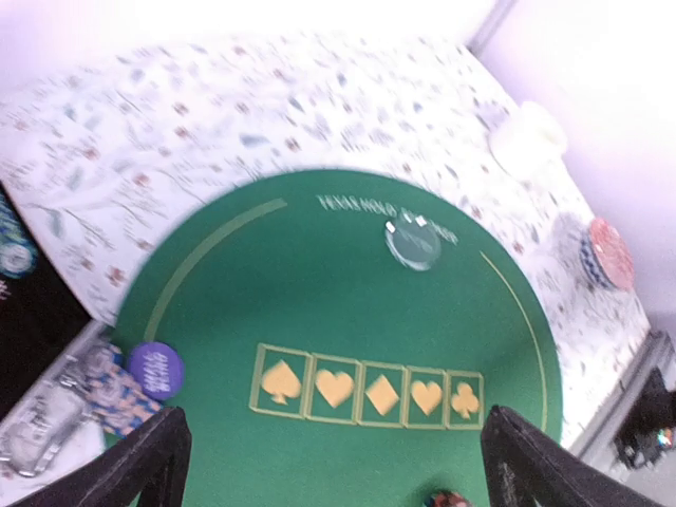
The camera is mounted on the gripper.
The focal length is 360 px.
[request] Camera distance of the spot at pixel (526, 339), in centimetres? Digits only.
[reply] 36.9
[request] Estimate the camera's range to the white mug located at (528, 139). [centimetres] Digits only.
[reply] 43.9
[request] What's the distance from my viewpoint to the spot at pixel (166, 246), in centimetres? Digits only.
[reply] 29.9
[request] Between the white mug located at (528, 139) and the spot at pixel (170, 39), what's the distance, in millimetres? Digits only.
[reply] 520
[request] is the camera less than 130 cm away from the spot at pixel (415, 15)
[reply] yes
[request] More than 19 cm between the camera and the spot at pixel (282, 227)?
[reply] yes
